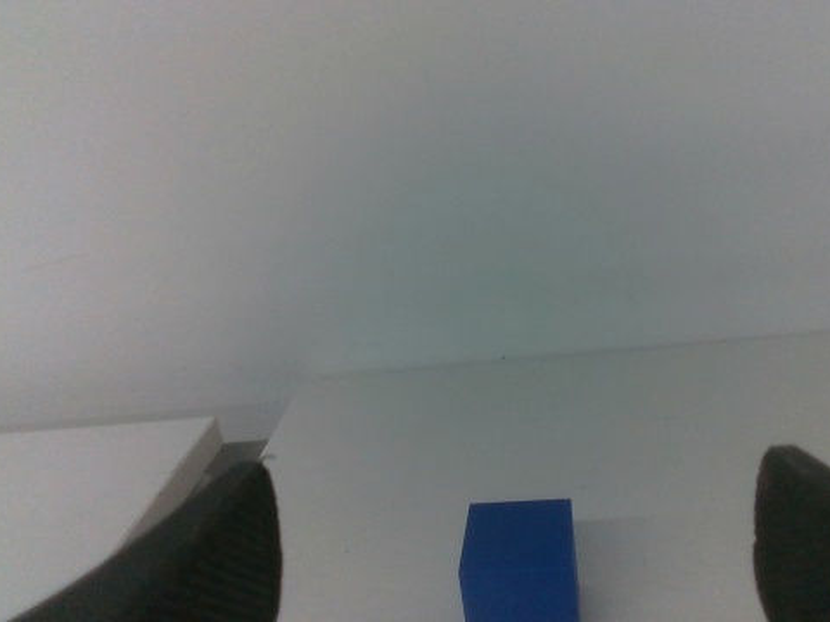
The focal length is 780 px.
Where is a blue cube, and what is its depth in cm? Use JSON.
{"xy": [519, 586], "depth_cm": 33.9}
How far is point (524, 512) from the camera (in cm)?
37.0
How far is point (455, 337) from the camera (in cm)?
64.5
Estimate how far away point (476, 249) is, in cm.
61.5
